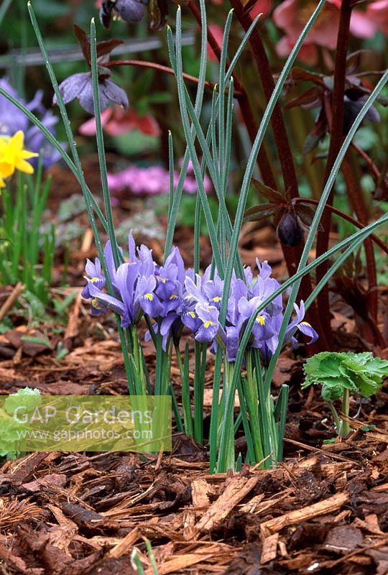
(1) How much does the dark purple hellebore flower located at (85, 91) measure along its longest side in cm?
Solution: 6.0 cm.
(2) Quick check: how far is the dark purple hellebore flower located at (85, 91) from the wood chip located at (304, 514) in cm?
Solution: 41.3 cm.
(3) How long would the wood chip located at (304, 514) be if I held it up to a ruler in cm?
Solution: 6.7 cm.
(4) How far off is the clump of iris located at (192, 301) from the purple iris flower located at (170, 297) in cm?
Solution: 1.8 cm.
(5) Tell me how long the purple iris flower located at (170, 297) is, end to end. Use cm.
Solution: 8.3 cm.
